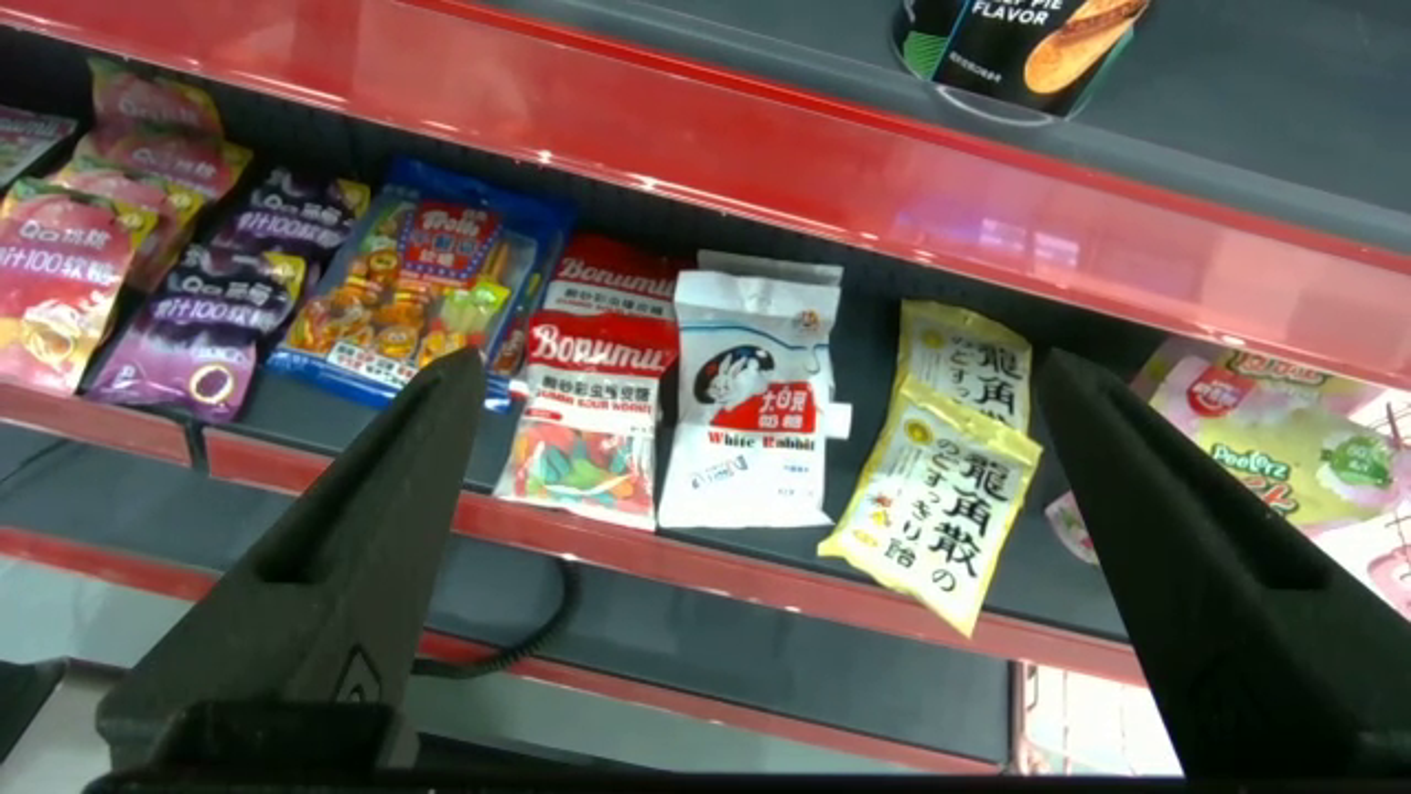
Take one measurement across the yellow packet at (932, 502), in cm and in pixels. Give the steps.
Actual size ≈ 12.8 cm
Endpoints: (864, 469), (1005, 537)
Size in pixels = √((1005 - 864)² + (537 - 469)²) = 157 px
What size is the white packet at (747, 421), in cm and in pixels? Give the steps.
Actual size ≈ 21.5 cm
Endpoints: (743, 527), (753, 278)
Size in pixels = √((753 - 743)² + (527 - 278)²) = 249 px
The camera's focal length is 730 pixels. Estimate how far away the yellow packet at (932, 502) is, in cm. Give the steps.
Depth = focal length × actual size / size in pixels = 730 × 12.8 / 157 = 59.5 cm
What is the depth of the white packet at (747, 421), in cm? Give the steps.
Depth = focal length × actual size / size in pixels = 730 × 21.5 / 249 = 63.0 cm
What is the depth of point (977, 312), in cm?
71.8
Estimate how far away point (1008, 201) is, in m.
0.284
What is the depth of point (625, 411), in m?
0.582
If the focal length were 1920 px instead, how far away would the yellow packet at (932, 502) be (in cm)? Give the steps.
Depth = focal length × actual size / size in pixels = 1920 × 12.8 / 157 = 156.5 cm
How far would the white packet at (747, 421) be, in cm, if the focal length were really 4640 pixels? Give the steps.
Depth = focal length × actual size / size in pixels = 4640 × 21.5 / 249 = 400.6 cm
